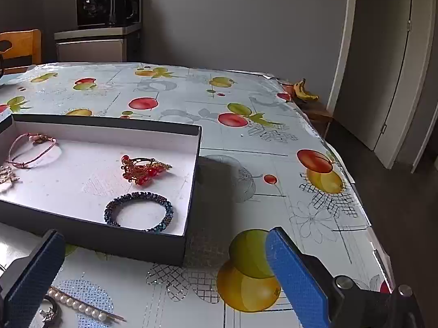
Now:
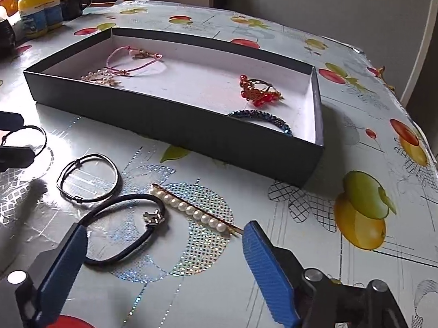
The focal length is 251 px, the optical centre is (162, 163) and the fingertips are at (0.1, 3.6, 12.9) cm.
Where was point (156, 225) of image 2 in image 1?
[50, 320]
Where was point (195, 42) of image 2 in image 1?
[86, 121]
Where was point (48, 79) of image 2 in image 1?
out of view
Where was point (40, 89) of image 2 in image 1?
out of view
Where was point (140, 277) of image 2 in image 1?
out of view
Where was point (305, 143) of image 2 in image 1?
[167, 236]
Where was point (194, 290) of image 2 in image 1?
out of view
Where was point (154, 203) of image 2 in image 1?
[47, 301]
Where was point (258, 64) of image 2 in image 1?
[146, 134]
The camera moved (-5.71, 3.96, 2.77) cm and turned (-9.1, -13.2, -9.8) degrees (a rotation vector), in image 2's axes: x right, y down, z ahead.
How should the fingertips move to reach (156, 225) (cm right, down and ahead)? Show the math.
Match in image 1: (50, 320)
Lens distortion: too large to triangulate
Depth ≈ 14.7 cm
Right of the camera = (x - centre x) × depth / focal length = (156 - 162) × 14.7 / 251 = -0.4 cm
Down from the camera = (y - centre y) × depth / focal length = (225 - 163) × 14.7 / 251 = 3.6 cm
From the fingertips = (right, down, depth) - fingertips = (-0.4, 3.6, 14.7) - (0.1, 3.6, 12.9) = (-0.5, 0.0, 1.8) cm
Between the fingers? no
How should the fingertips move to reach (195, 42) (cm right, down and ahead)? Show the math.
Match in image 1: (86, 121)
Lens distortion: too large to triangulate
Depth ≈ 29.7 cm
Right of the camera ≈ 4.2 cm
Down from the camera ≈ -15.8 cm
From the fingertips = (right, down, depth) - fingertips = (4.2, -15.8, 29.7) - (0.1, 3.6, 12.9) = (4.1, -19.4, 16.8) cm
Between the fingers? no
